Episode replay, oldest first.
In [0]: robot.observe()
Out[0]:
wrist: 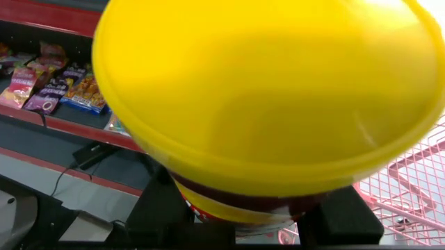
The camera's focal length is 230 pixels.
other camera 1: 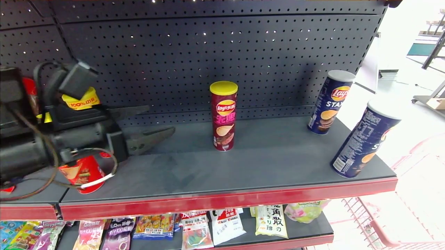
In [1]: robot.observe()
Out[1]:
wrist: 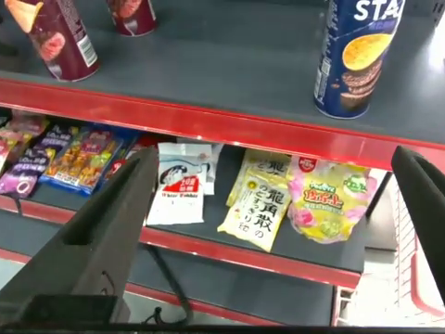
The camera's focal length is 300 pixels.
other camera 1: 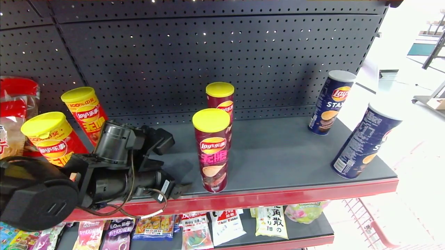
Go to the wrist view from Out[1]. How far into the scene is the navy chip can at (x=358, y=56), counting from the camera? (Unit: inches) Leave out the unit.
10.5
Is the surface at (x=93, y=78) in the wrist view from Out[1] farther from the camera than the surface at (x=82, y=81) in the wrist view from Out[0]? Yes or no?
No
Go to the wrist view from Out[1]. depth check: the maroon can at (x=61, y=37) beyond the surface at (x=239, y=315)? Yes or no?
No
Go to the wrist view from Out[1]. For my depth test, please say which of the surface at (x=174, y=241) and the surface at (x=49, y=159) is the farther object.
surface at (x=49, y=159)
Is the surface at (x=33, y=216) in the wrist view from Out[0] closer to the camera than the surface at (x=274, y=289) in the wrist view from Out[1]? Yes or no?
Yes
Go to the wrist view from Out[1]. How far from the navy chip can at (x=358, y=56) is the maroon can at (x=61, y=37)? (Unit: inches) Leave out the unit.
13.3
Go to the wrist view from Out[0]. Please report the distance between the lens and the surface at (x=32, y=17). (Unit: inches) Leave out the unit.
15.8
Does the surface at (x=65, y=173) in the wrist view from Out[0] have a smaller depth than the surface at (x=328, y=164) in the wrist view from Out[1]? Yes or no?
No
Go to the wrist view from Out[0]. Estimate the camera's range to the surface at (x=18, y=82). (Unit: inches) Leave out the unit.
33.0
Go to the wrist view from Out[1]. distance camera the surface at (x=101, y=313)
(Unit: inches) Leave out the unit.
2.5
